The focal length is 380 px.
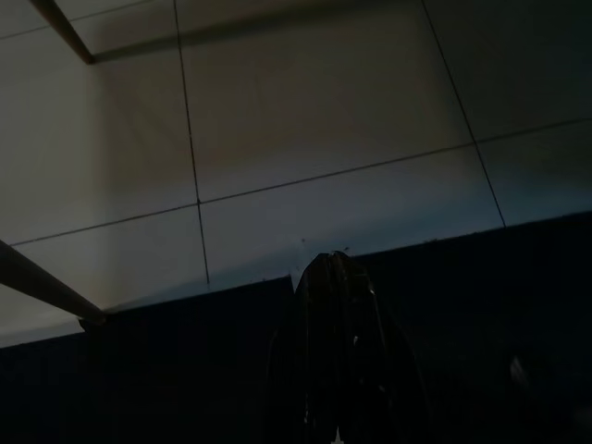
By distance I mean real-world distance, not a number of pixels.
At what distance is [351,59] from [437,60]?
0.632ft

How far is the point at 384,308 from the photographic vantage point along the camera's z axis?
0.084 m

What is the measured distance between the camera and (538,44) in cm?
84.8

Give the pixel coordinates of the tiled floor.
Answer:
(305, 111)

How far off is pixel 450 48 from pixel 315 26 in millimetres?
309

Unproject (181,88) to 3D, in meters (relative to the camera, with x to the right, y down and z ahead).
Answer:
(-0.261, -0.297, 0.848)

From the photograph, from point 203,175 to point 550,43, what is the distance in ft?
2.698

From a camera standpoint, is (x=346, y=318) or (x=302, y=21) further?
(x=302, y=21)

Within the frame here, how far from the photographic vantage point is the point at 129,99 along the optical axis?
84.5 cm

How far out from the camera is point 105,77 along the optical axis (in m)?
0.856

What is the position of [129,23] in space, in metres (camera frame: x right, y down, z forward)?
(-0.396, -0.461, 0.884)

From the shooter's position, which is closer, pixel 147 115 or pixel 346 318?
pixel 346 318

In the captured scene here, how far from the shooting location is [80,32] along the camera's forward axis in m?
0.882

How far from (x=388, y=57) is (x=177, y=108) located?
0.484 metres

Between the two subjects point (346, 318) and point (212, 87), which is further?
point (212, 87)

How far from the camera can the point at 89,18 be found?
89.4cm

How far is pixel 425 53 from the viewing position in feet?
2.778

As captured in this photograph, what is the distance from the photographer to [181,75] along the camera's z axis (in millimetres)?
858
